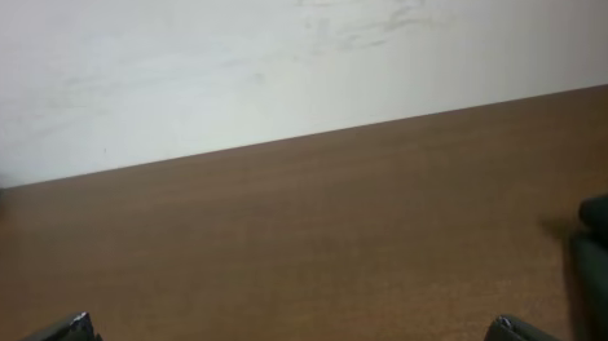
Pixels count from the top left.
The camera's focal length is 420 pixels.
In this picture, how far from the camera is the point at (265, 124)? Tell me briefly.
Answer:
The depth is 62.2 cm.
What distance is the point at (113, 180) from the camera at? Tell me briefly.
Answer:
Estimated at 62.3 cm.
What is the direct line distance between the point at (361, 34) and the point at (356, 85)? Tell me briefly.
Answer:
~7.0 cm
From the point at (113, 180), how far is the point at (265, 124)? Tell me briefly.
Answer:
24.6 cm
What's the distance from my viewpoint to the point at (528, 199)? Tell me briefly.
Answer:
Looks like 39.8 cm.
